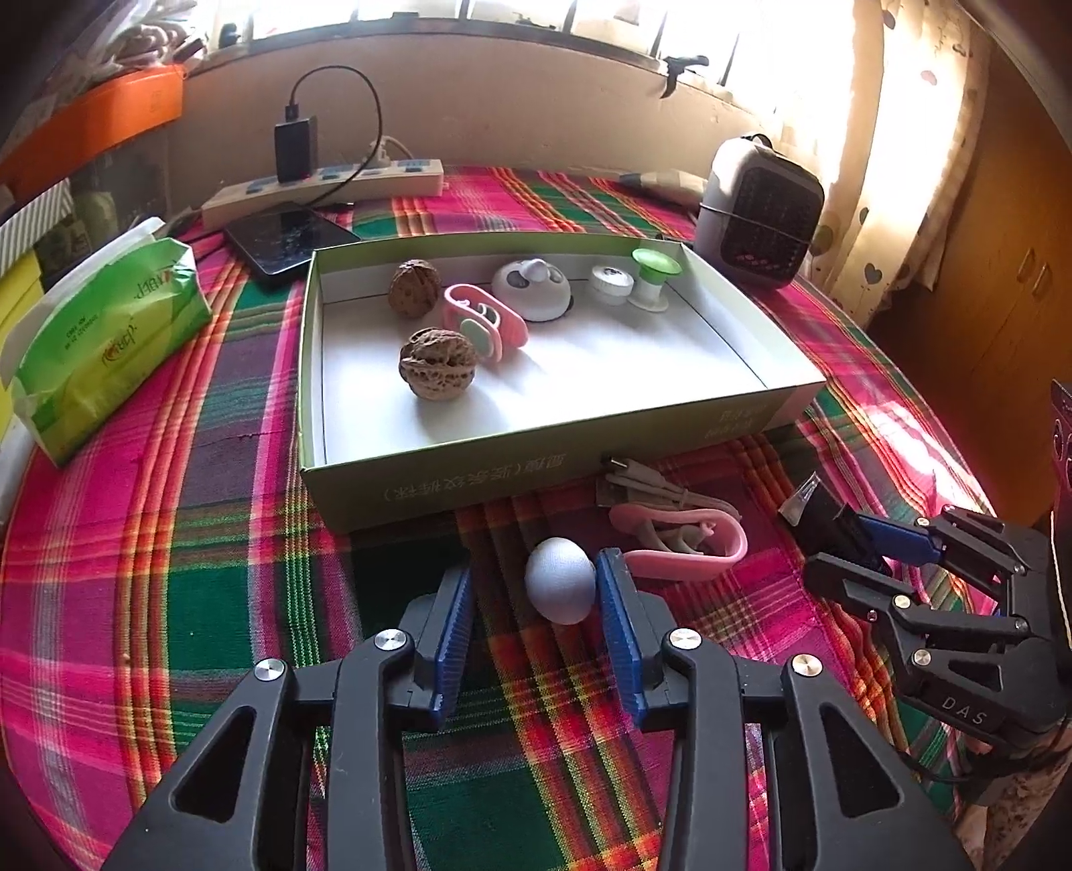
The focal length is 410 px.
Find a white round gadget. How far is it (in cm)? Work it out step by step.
Location: (560, 575)
Endpoints: (560, 537), (560, 624)
Size in pixels = 624 - 537 = 87 px
Physical size ≈ 2.5 cm
Distance = focal length × physical size / size in pixels = 410 × 2.5 / 87 = 11.8 cm
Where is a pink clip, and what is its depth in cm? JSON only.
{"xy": [716, 530], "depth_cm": 13.8}
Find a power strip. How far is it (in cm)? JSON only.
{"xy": [407, 177], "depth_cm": 30.9}
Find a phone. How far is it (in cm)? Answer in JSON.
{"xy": [277, 243], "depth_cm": 22.5}
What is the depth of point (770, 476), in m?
0.177
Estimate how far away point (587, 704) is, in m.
0.106
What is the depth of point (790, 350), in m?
0.195
